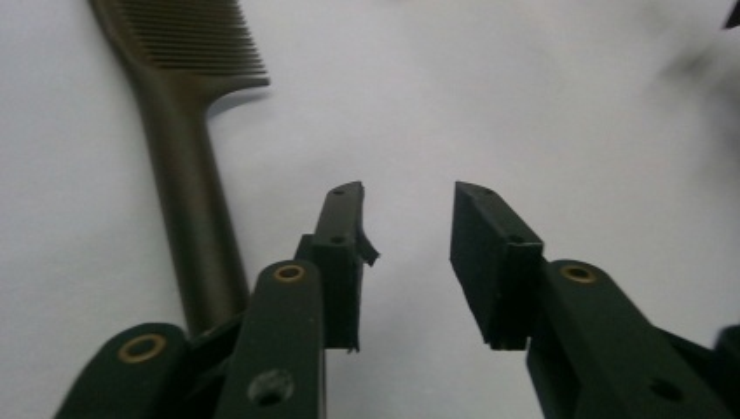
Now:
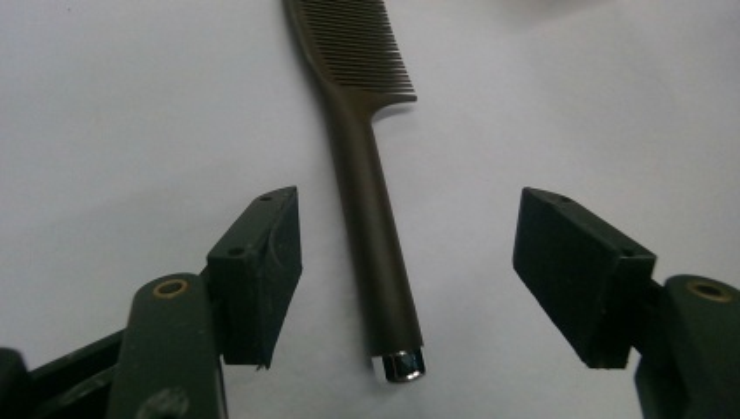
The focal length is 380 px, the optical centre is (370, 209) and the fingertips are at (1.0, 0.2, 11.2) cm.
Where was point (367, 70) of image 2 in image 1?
[201, 49]
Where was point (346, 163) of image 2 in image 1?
[167, 166]
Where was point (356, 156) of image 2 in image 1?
[181, 156]
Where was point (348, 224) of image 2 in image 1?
[169, 231]
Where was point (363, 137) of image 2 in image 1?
[191, 131]
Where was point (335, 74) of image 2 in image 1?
[153, 54]
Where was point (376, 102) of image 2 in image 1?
[212, 87]
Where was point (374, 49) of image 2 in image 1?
[212, 23]
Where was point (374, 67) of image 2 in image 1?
[212, 45]
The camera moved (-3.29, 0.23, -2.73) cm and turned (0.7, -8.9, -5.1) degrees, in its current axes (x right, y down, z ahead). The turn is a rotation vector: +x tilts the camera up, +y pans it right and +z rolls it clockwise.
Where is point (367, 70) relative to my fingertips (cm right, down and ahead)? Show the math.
Match in image 1: (201, 49)
Lens distortion: small
Corrected for the turn = (201, 49) rotated by (-0.7, 8.9, 5.1) degrees = (282, 51)
Disparity in x = 282 − 367 = -85 px
Pixels from centre = 282 − 370 = -88 px
Depth = (focal length × move right − pixels from centre × move ahead) ÷ disparity = (380 × (-3.29) − (-88) × (-2.73)) ÷ (-85) = (-1250.2 − 240.24) ÷ (-85) = -1490.44 ÷ (-85) = 17.5 cm
Right of the camera = (x − centre x) × depth ÷ focal length = (367 − 370) × 17.5 ÷ 380 = -0.1 cm
Down from the camera = (y − centre y) × depth ÷ focal length = (70 − 209) × 17.5 ÷ 380 = -6.4 cm
From the fingertips = (right, down, depth) − fingertips = (-0.1, -6.4, 17.5) − (1.0, 0.2, 11.2) = (-1.1, -6.6, 6.3) cm
Would the fingertips close on that exact spot? no
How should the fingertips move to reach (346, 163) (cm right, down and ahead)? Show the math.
Match in image 1: (167, 166)
Lens distortion: small
Corrected for the turn = (167, 166) rotated by (-0.7, 8.9, 5.1) degrees = (242, 159)
Disparity in x = 242 − 346 = -104 px
Pixels from centre = 242 − 370 = -128 px
Depth = (focal length × move right − pixels from centre × move ahead) ÷ disparity = (380 × (-3.29) − (-128) × (-2.73)) ÷ (-104) = (-1250.2 − 349.44) ÷ (-104) = -1599.64 ÷ (-104) = 15.4 cm
Right of the camera = (x − centre x) × depth ÷ focal length = (346 − 370) × 15.4 ÷ 380 = -1.0 cm
Down from the camera = (y − centre y) × depth ÷ focal length = (163 − 209) × 15.4 ÷ 380 = -1.9 cm
From the fingertips = (right, down, depth) − fingertips = (-1.0, -1.9, 15.4) − (1.0, 0.2, 11.2) = (-2.0, -2.1, 4.2) cm
Would the fingertips close on that exact spot? no
